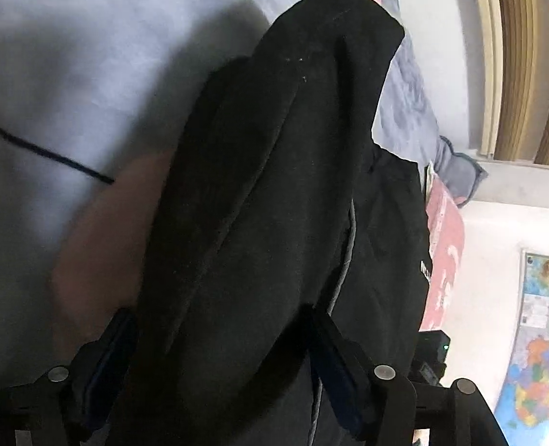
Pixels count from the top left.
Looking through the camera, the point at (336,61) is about 130 mm away.
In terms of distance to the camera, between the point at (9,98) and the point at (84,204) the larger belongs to the point at (84,204).
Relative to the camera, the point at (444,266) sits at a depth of 779 mm.
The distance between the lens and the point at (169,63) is 101 mm.
